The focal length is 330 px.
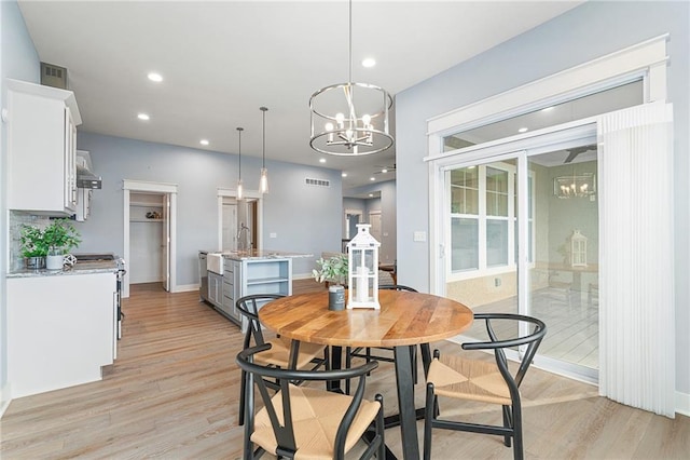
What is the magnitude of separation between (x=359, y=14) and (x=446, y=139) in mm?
1656

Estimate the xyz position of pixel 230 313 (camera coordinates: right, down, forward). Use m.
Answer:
(-1.57, 1.14, 4.45)

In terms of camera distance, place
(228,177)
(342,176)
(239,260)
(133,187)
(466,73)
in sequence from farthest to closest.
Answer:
(342,176), (228,177), (133,187), (239,260), (466,73)

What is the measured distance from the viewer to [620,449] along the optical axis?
5.88 ft

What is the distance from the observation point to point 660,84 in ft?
7.18

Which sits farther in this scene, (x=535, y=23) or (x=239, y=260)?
(x=239, y=260)

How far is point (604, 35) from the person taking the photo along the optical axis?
97.3 inches

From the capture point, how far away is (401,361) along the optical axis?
1.48m

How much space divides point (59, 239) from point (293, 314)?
2.38 m

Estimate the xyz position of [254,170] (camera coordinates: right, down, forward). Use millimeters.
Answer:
(-2153, -1431, 7777)

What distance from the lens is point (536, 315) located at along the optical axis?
3.04m

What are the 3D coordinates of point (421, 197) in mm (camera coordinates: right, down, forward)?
(895, -387, 3830)

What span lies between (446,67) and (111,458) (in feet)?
13.7

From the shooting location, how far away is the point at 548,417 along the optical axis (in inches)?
83.2

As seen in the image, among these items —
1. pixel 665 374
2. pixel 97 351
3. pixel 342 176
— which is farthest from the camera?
pixel 342 176

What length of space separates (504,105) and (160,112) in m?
4.70

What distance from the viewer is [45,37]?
299 cm

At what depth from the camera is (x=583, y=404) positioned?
227cm

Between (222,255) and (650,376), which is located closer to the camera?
(650,376)

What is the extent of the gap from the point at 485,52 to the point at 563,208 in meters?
1.70

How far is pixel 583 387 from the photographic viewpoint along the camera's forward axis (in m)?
2.52

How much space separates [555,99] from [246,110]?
3.94 meters

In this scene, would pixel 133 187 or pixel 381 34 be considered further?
pixel 133 187
